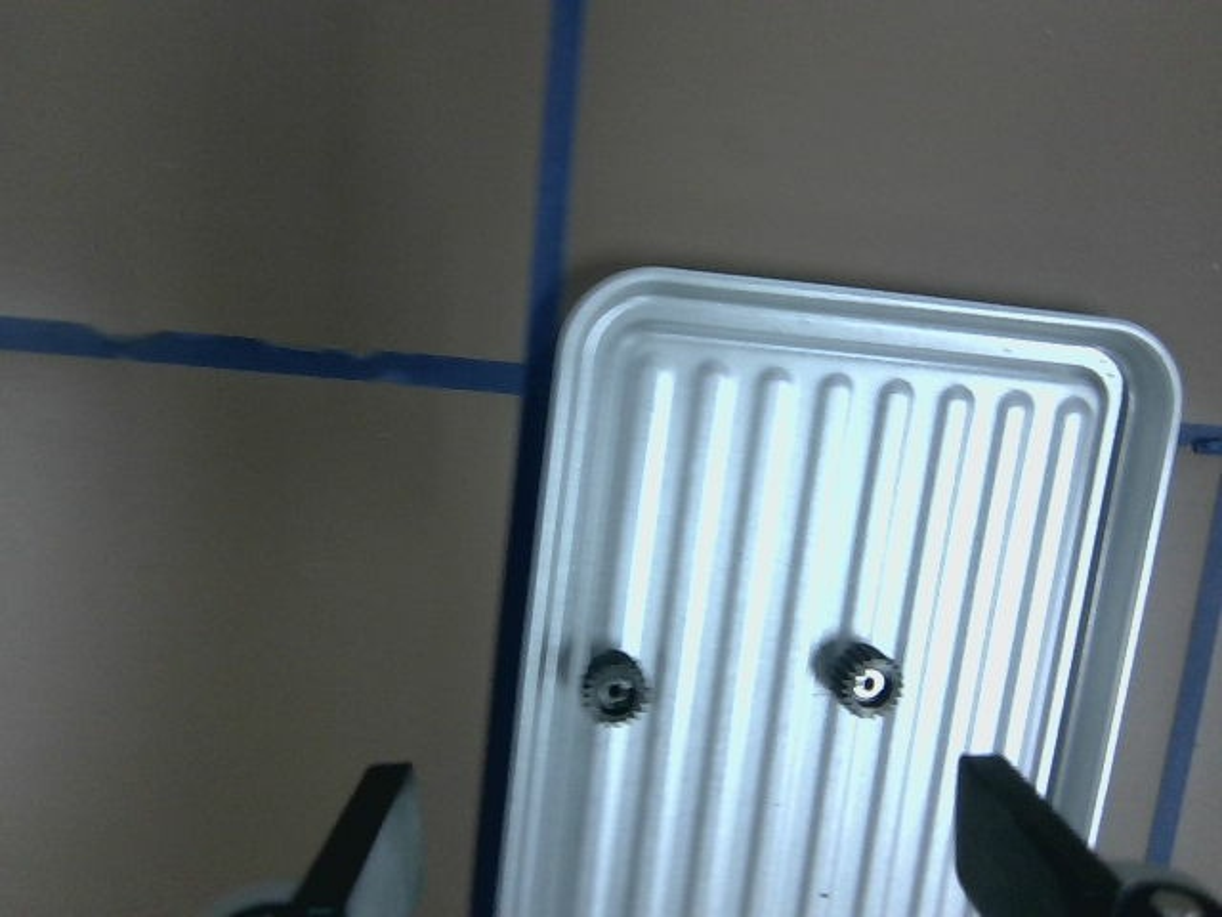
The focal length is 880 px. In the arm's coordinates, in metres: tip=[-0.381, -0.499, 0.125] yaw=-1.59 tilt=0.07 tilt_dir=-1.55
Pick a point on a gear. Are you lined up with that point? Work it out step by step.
Gear: pixel (613, 686)
Spot straight below the gripper: (626, 604)
Offset right in the image ≈ -0.005 m
Offset up in the image ≈ -0.025 m
Image right, in the arm's axes = (cos(yaw), sin(yaw)) = (cos(-1.59), sin(-1.59)) = (-0.019, -1.000)
Image up, in the arm's axes = (-sin(yaw), cos(yaw)) = (1.000, -0.019)
Move = offset right × image right + offset up × image up = -0.005 × (-0.019, -1.000) + (-0.025) × (1.000, -0.019) = (-0.025, 0.005) m
New position = tip + move = (-0.381, -0.499) + (-0.025, 0.005) = (-0.406, -0.494) m
Length of the move = √((-0.025)² + 0.005²) = 0.025 m
Lined up (within 0.02 m)? 0.025 ≥ 0.02, so no
